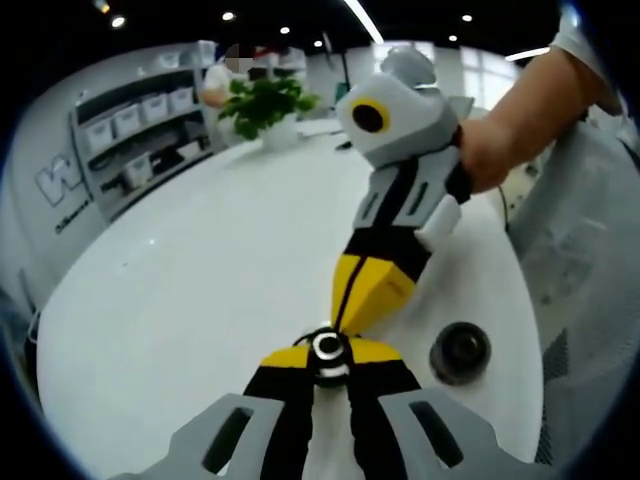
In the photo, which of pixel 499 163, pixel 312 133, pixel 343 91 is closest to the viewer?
pixel 499 163

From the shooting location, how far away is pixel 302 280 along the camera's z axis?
0.629 ft

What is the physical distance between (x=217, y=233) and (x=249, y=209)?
2.82 inches

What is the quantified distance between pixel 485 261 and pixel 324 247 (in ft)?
0.568

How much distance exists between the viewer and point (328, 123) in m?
1.186

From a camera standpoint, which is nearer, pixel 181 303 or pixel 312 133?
pixel 181 303

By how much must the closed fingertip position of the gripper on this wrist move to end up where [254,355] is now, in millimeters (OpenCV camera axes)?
(-56, 23, 21)

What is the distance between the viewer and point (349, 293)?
121mm

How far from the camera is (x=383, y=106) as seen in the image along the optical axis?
0.108 m

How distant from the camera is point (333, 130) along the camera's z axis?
88.5 centimetres

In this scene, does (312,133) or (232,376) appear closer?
(232,376)

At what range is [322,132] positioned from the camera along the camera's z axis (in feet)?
2.882

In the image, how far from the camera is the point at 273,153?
687 millimetres

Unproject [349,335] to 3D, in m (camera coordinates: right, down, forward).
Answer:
(0.014, 0.051, 0.111)

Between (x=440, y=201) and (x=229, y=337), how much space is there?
17.8cm

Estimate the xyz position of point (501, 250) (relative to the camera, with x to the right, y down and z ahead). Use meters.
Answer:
(0.197, 0.006, 0.177)

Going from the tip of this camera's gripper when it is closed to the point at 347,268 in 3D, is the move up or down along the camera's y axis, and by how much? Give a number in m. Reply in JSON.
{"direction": "up", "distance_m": 0.044}

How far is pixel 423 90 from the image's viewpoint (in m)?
0.102

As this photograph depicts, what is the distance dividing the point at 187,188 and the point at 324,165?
0.461 m

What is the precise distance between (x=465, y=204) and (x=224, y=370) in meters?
0.346

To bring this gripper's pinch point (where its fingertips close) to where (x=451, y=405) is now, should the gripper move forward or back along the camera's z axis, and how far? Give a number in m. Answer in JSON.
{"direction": "back", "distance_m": 0.070}

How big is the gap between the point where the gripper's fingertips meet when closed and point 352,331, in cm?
1.7

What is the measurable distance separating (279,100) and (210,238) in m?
0.548

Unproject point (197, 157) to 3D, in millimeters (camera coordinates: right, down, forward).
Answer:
(-1395, -960, 1870)

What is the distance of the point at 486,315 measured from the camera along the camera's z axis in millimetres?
128

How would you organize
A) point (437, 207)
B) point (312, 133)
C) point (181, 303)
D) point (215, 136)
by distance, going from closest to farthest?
point (437, 207) < point (181, 303) < point (312, 133) < point (215, 136)

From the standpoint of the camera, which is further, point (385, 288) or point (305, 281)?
point (305, 281)
